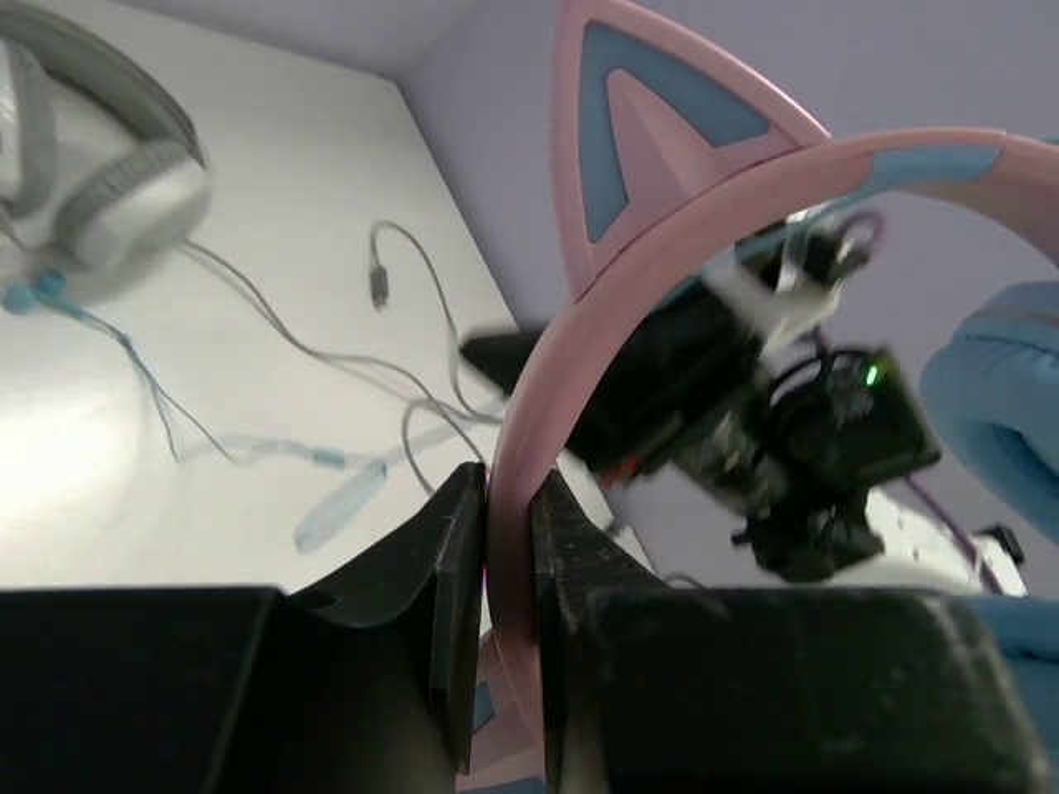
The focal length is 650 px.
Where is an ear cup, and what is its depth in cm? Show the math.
Pixel: (138, 207)
Edges: (61, 247), (204, 171)
Apparent size = √((204 - 61)² + (247 - 171)²) = 162 px
Real size ≈ 10.5 cm
Depth = focal length · real size / apparent size = 650 · 10.5 / 162 = 42.1 cm
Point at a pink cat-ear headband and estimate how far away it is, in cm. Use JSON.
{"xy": [682, 153], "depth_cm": 11.5}
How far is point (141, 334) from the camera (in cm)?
47.4
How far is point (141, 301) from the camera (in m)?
0.48
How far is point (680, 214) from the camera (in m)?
0.11
